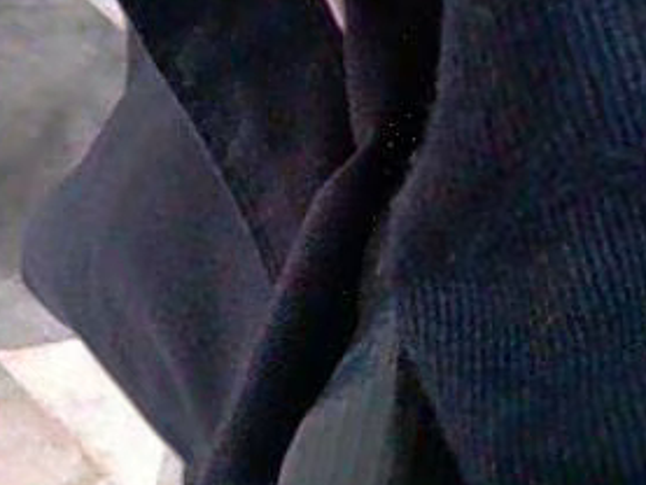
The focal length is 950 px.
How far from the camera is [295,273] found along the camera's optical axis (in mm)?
99

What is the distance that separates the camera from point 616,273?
5.5 centimetres

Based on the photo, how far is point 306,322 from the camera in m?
0.10

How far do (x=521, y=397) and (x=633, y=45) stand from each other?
0.02 meters

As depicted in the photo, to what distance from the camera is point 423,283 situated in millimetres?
61

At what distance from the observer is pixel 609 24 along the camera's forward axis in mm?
55

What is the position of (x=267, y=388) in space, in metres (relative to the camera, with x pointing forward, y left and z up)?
(0.098, 0.005, -0.015)

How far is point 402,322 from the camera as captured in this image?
0.06 m

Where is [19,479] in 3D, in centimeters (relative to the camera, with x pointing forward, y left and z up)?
(78.3, 23.1, -18.2)

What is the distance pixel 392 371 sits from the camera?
6.5cm

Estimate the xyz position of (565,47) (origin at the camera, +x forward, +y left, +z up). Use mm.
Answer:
(55, -15, 12)

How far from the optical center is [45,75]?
3.241 feet

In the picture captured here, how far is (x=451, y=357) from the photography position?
5.9cm
